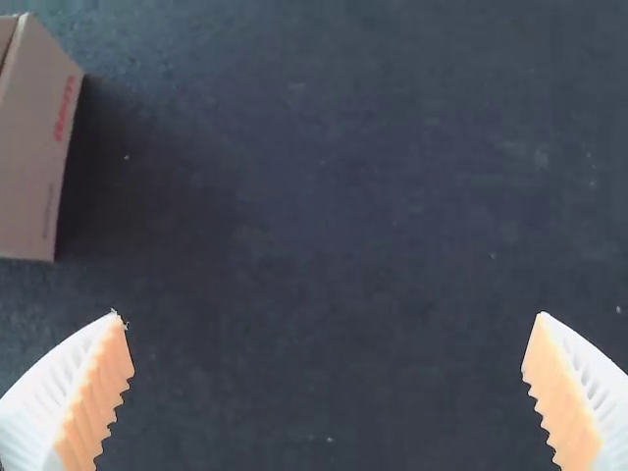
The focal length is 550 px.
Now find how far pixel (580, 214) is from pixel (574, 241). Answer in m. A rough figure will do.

That's roughly 0.02 m.

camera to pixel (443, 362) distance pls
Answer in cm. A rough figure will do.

Pixel (443, 362) sits about 28 cm away.

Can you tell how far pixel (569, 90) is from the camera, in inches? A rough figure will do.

Pixel (569, 90) sits about 12 in away.

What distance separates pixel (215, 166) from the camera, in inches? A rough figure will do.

Somewhere near 12 in.

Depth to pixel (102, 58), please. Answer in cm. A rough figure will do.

Close to 31 cm.

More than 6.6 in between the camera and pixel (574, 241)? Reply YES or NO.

YES

